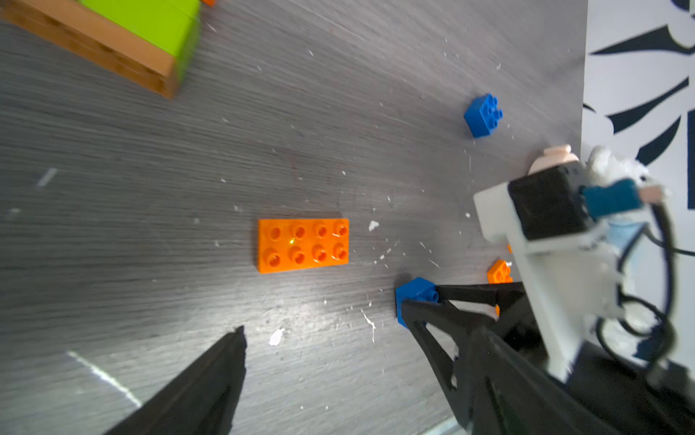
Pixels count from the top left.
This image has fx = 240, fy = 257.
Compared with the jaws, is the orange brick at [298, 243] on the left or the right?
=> Left.
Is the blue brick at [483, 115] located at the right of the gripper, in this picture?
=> Yes.
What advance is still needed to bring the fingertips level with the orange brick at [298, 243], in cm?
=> 7.2 centimeters.
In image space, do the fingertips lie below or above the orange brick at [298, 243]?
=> Below.
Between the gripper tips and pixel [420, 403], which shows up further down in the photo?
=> Pixel [420, 403].
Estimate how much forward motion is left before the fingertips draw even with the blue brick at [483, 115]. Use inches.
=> 8.6 inches.
